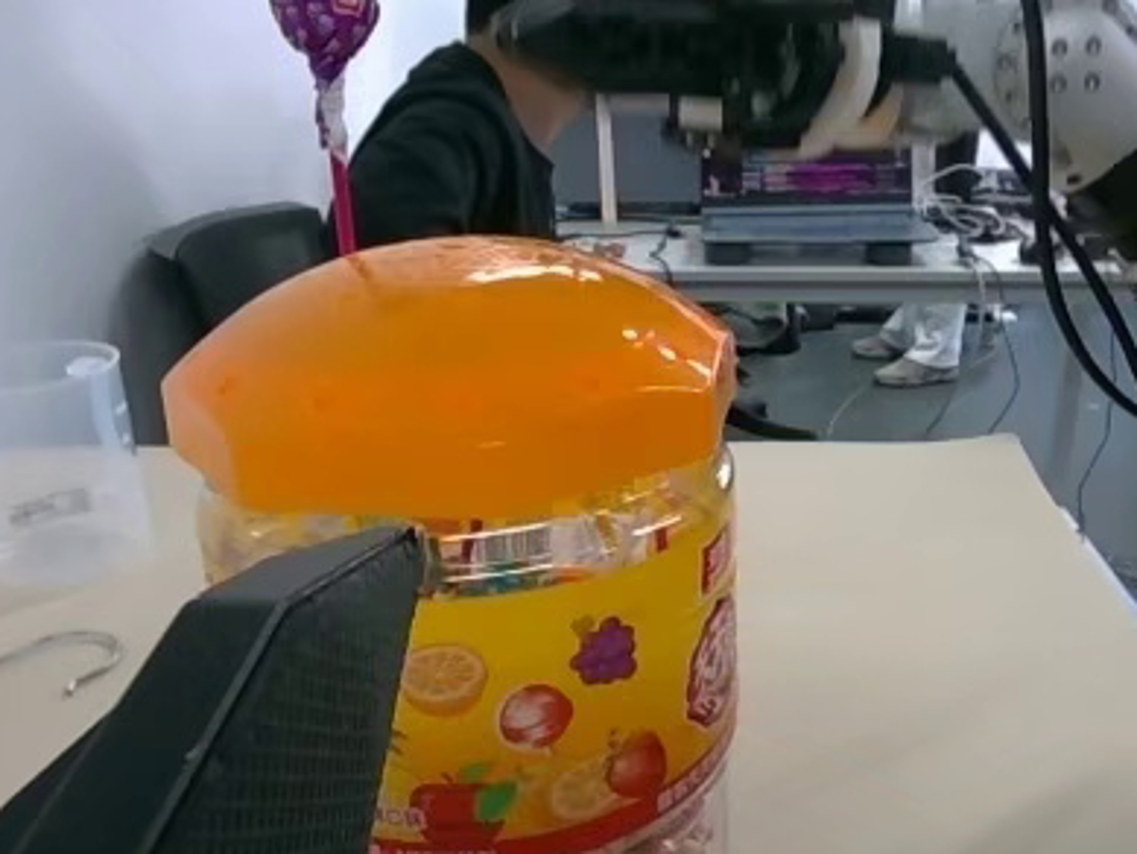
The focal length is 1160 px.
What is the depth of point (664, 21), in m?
0.332
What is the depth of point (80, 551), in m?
0.589
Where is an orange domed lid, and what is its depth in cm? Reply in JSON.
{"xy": [451, 375], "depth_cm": 25.4}
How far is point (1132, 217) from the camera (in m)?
0.408
